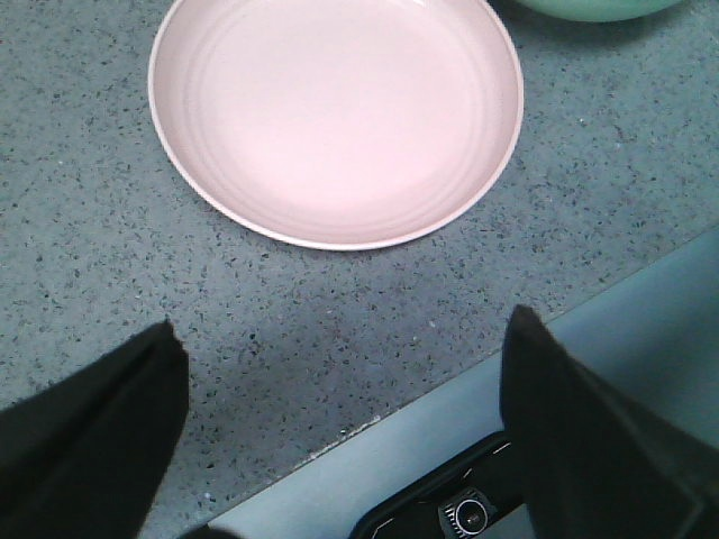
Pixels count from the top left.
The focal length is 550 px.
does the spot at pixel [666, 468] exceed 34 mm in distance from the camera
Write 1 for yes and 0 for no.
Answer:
1
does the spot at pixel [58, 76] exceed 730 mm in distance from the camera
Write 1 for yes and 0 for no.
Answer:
0
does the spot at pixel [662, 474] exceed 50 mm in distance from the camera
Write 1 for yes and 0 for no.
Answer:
1
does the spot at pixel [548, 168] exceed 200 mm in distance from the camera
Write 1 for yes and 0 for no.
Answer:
1
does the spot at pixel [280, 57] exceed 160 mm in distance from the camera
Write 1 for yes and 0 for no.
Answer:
1
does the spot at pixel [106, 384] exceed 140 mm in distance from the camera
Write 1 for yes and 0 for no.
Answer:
0
